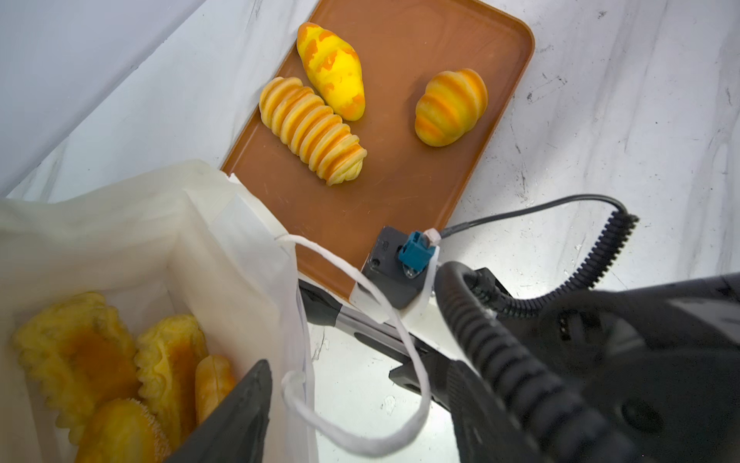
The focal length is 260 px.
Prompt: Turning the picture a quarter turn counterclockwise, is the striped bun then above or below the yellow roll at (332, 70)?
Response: Above

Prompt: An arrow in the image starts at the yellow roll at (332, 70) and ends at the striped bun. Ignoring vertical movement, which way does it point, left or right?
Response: Right

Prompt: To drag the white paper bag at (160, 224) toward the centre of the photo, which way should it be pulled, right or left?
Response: Right

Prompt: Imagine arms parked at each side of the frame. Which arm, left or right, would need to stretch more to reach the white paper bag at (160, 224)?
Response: Right

